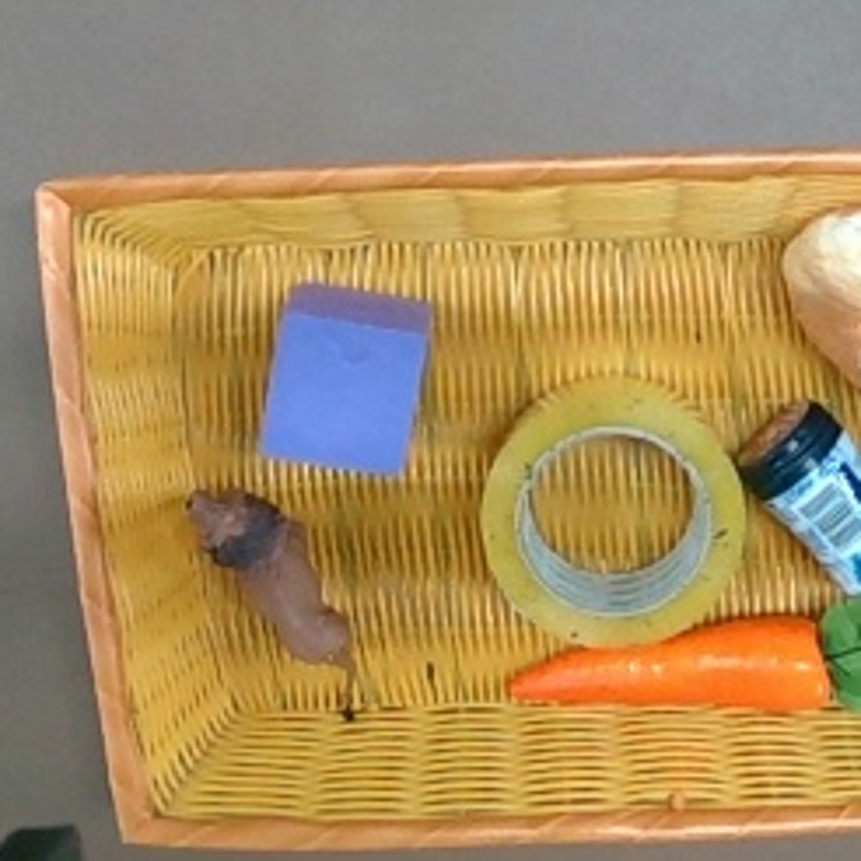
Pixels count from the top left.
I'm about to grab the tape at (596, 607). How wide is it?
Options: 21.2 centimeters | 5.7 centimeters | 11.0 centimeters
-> 11.0 centimeters
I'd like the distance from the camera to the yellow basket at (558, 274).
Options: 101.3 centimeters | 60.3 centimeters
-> 60.3 centimeters
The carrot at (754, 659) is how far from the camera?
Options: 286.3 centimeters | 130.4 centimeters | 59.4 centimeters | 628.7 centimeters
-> 59.4 centimeters
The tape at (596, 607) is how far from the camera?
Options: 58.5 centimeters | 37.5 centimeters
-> 58.5 centimeters
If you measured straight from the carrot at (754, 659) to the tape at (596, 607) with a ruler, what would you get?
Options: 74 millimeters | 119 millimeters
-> 74 millimeters
